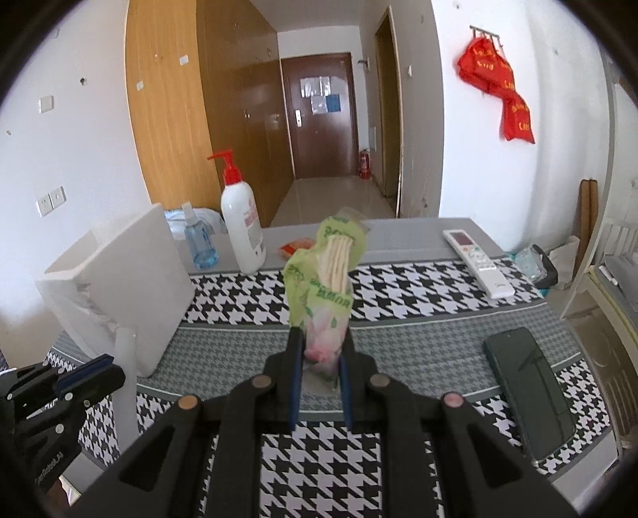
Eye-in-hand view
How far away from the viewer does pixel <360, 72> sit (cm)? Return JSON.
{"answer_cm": 264.5}

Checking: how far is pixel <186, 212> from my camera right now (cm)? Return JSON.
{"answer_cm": 36.8}

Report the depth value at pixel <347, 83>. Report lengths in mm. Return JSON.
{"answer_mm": 2769}

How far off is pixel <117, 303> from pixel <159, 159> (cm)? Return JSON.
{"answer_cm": 149.6}

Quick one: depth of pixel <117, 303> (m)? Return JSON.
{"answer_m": 0.192}

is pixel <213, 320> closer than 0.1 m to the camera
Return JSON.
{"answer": false}

